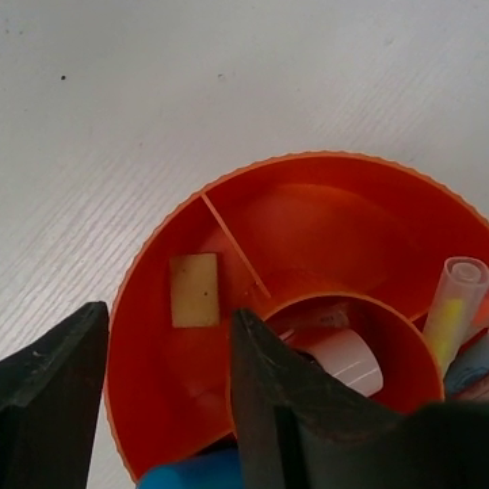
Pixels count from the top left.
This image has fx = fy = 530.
The left/right gap between the gripper fingers and the tan eraser seen at column 194, row 290 measures 9 millimetres to the right.
For the fingertips to be even with the tan eraser seen at column 194, row 290, the arm must advance 56 millimetres.
